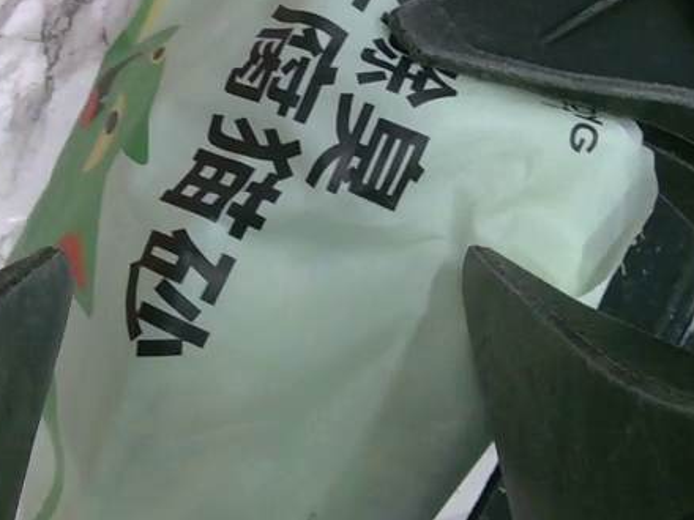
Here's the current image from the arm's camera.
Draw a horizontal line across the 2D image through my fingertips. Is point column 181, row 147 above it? Yes.
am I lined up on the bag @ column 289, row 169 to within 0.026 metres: yes
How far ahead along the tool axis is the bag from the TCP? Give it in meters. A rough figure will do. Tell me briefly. 0.02 metres.
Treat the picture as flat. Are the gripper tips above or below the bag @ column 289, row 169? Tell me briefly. In the picture, the gripper tips are below the bag @ column 289, row 169.
